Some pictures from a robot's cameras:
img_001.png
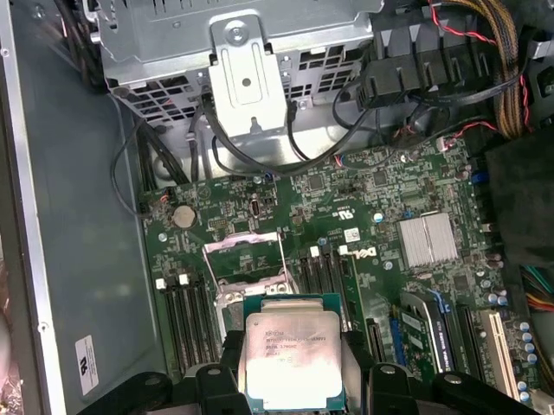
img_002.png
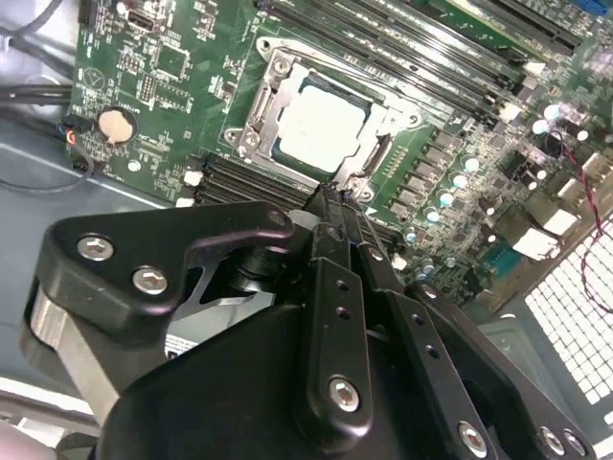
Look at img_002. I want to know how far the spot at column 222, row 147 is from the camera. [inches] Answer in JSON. {"estimate_in": 9.3}
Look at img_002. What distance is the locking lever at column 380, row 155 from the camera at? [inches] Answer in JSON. {"estimate_in": 9.0}
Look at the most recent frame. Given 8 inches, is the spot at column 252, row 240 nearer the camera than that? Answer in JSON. {"estimate": true}
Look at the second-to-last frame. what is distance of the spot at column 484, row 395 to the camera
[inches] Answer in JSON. {"estimate_in": 3.9}
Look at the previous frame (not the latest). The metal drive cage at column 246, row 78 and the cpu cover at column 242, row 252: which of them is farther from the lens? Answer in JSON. {"estimate": "cpu cover"}
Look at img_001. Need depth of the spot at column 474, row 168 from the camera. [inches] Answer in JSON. {"estimate_in": 12.0}
